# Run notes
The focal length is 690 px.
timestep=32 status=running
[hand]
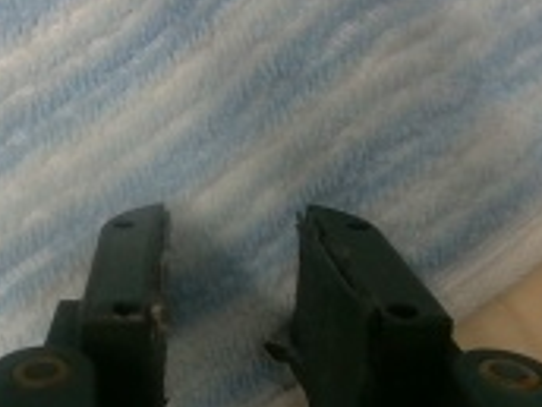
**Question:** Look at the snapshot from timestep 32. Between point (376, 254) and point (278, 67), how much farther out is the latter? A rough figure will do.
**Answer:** ~36 mm

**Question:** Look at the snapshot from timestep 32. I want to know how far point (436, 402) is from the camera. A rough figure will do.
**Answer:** ~75 mm

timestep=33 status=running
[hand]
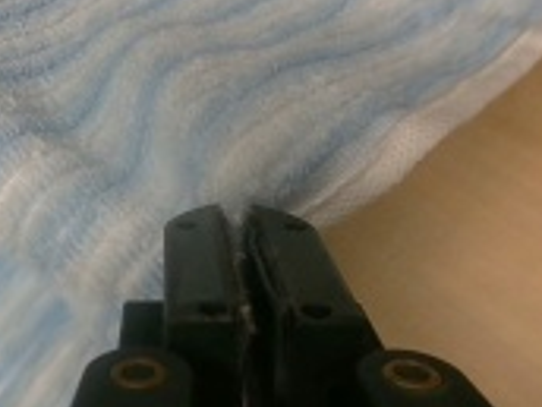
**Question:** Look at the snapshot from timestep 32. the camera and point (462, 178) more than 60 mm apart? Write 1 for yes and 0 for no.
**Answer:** 1

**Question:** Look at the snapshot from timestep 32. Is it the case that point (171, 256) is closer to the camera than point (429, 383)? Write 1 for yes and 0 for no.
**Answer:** 0

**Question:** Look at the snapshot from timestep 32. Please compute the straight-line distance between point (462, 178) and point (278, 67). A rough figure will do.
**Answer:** ~36 mm

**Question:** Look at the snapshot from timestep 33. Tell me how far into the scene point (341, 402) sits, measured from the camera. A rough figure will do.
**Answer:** ~79 mm

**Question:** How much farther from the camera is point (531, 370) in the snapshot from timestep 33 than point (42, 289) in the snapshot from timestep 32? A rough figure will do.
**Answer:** 62 mm

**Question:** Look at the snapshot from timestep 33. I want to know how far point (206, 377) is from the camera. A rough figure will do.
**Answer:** ~79 mm

